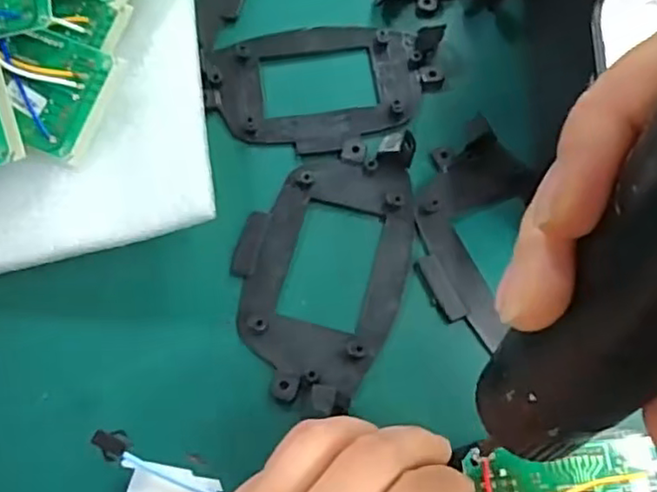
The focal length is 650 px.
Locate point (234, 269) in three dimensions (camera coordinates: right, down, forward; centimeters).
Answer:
(-3.9, 1.0, 27.3)

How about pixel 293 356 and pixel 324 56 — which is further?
pixel 324 56

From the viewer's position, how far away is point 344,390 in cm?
25.0

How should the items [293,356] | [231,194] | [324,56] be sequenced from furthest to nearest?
[324,56] > [231,194] > [293,356]

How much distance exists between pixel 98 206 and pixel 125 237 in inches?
0.70

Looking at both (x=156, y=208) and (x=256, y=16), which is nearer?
(x=156, y=208)

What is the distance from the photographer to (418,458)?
0.688ft

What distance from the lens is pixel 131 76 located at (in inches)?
10.82

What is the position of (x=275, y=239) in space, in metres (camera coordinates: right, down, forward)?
(-0.023, -0.003, 0.279)

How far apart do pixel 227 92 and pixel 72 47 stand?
0.069 m

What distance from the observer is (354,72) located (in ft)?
1.035

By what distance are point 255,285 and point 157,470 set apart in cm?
8.1

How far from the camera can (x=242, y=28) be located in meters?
0.327

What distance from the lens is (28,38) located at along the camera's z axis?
0.929 feet

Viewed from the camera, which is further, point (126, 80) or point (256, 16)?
point (256, 16)

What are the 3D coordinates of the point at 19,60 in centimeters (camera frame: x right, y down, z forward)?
(-13.1, -7.9, 27.7)

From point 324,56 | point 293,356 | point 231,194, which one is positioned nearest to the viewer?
point 293,356

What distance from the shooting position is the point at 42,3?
273 mm

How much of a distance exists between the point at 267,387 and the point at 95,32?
17.0 cm

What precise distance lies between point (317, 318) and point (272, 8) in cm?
16.7

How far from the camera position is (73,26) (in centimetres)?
28.5

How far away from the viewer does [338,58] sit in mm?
318

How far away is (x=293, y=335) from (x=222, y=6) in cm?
17.6
